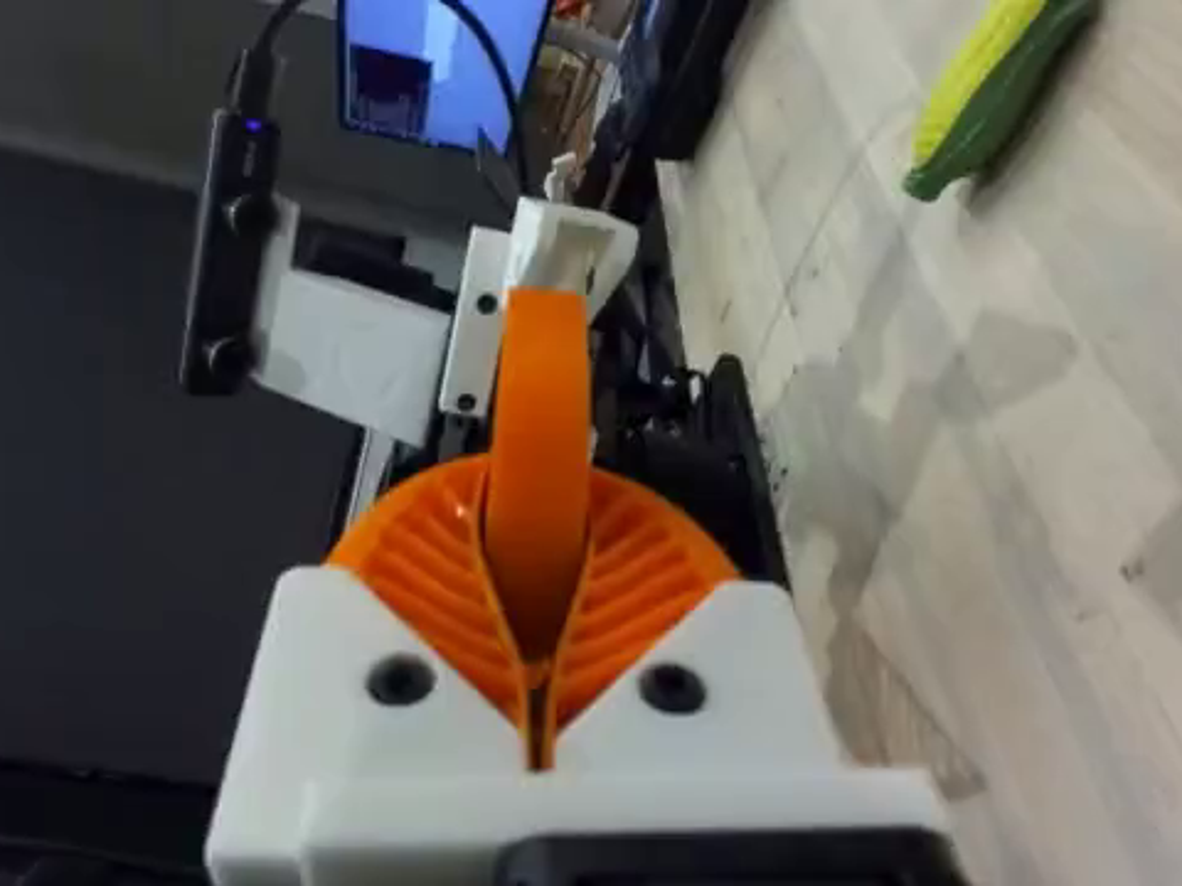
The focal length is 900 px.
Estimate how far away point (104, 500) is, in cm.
268.2
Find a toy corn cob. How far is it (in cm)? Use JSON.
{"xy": [993, 77], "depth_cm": 33.3}
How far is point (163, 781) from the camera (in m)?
1.873
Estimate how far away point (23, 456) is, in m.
2.700
